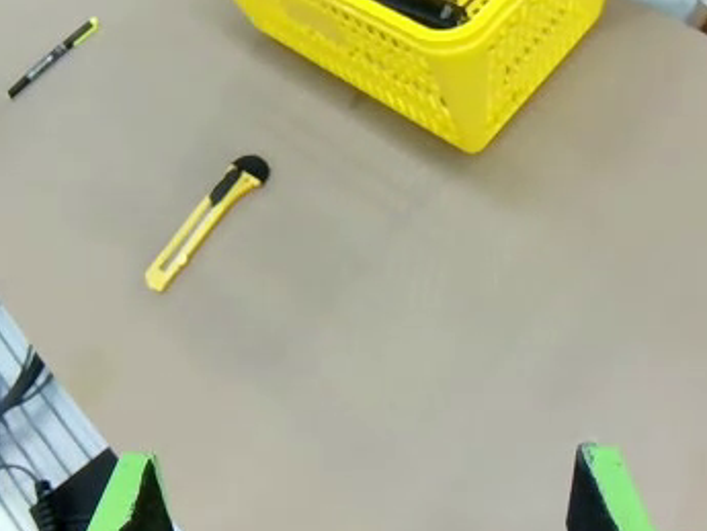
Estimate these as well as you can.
- pixel (x=396, y=439) camera distance: 51.7 centimeters.
- straight-line distance pixel (x=365, y=265) to pixel (x=351, y=505): 18.4 centimeters.
- pixel (x=5, y=201) z-depth: 70.6 centimeters.
- pixel (x=302, y=66) range from camera: 67.7 centimeters.
- farther-by pixel (x=218, y=130) vs pixel (x=365, y=265): 9.2 centimeters.
- pixel (x=597, y=21) depth value: 61.6 centimeters.
- distance from camera to pixel (x=351, y=505): 50.5 centimeters.
- distance from pixel (x=218, y=130) to pixel (x=396, y=439): 32.9 centimeters.
